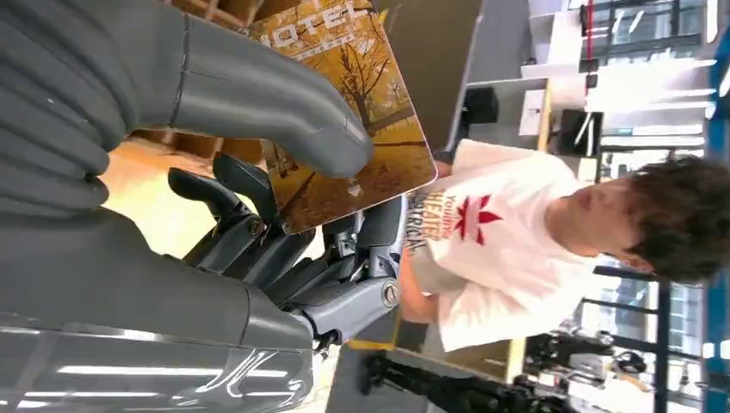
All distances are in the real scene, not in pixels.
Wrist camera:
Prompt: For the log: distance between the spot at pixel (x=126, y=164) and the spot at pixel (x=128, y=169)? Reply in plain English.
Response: approx 0.4 centimetres

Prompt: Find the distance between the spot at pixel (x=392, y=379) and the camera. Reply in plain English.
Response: Close to 202.0 centimetres.

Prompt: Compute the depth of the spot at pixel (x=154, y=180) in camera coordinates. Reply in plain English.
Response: I'd say 34.9 centimetres.

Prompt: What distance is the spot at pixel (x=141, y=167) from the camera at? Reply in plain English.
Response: It's 33.8 centimetres away.

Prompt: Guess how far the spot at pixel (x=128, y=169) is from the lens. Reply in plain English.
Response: Estimated at 33.0 centimetres.

